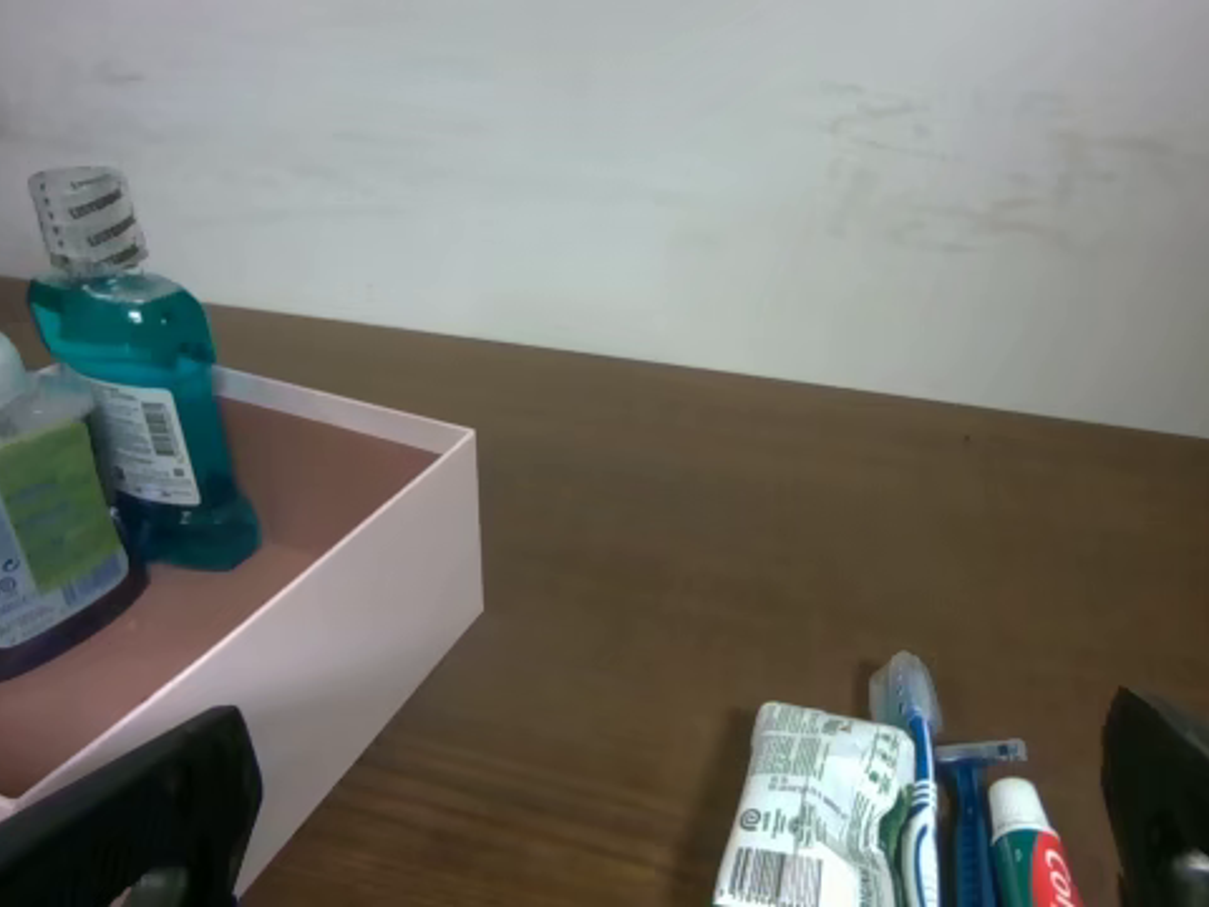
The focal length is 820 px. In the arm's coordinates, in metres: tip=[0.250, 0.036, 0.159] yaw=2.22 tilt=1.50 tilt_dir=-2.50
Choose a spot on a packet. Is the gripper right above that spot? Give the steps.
Packet: pixel (819, 807)
Where the gripper would land: below the picture
Gap right in the picture ≈ 0.062 m
Gap up in the picture ≈ 0.100 m
Picture right, in the arm's axes = (cos(yaw), sin(yaw)) = (cos(2.22), sin(2.22)) = (-0.605, 0.797)
Picture up, in the arm's axes = (-sin(yaw), cos(yaw)) = (-0.797, -0.605)
Move = gap right × picture right + gap up × picture up = 0.062 × (-0.605, 0.797) + 0.100 × (-0.797, -0.605) = (-0.117, -0.011) m
New position = tip + move = (0.250, 0.036) + (-0.117, -0.011) = (0.133, 0.025) m
Distance to move = √((-0.117)² + (-0.011)²) = 0.118 m
Lined up (within 0.02 m)? 0.118 ≥ 0.02, so no
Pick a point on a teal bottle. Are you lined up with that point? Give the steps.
Teal bottle: pixel (147, 391)
Where the gripper would land: below the picture
Gap right in the picture ≈ -0.197 m
Gap up in the picture ≈ 0.229 m
Picture right, in the arm's axes = (cos(yaw), sin(yaw)) = (cos(2.22), sin(2.22)) = (-0.605, 0.797)
Picture up, in the arm's axes = (-sin(yaw), cos(yaw)) = (-0.797, -0.605)
Move = gap right × picture right + gap up × picture up = -0.197 × (-0.605, 0.797) + 0.229 × (-0.797, -0.605) = (-0.063, -0.296) m
New position = tip + move = (0.250, 0.036) + (-0.063, -0.296) = (0.187, -0.260) m
Distance to move = √((-0.063)² + (-0.296)²) = 0.303 m
Lined up (within 0.02 m)? 0.303 ≥ 0.02, so no
